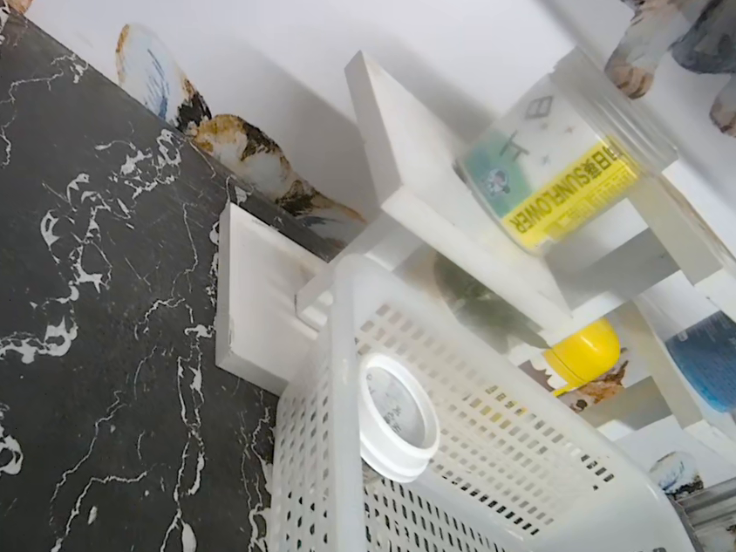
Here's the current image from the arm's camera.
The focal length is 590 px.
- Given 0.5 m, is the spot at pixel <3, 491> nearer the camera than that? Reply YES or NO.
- YES.
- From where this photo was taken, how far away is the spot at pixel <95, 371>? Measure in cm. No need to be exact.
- 29 cm.
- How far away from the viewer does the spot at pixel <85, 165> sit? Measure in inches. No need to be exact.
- 15 in.
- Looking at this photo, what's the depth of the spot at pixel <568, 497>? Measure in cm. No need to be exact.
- 49 cm.
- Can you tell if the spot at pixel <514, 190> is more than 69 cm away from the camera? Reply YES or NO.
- NO.
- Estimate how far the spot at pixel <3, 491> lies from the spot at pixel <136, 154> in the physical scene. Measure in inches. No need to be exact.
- 11 in.
